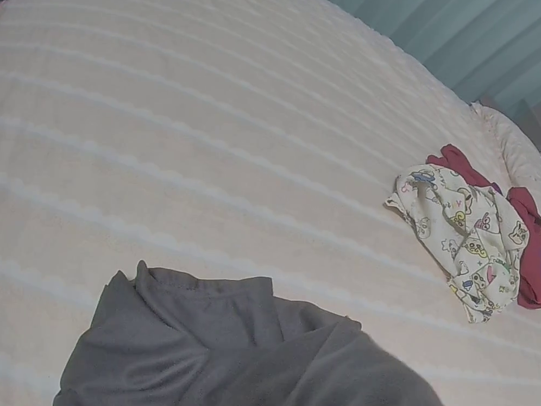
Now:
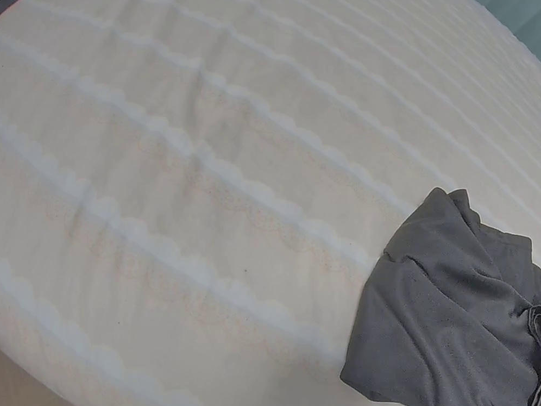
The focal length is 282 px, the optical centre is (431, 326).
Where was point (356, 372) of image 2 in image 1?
out of view
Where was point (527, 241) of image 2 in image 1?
[266, 281]
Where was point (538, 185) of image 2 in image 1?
[326, 185]
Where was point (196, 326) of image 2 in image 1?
out of view
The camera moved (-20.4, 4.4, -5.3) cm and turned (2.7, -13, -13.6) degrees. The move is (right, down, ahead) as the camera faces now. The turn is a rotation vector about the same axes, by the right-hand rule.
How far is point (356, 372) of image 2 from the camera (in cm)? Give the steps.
Match in image 1: out of view, so can't triangulate
Depth ≈ 18.9 cm
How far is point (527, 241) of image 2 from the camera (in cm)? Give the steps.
Match in image 1: (266, 281)
Lens distortion: too large to triangulate
Depth ≈ 32.3 cm
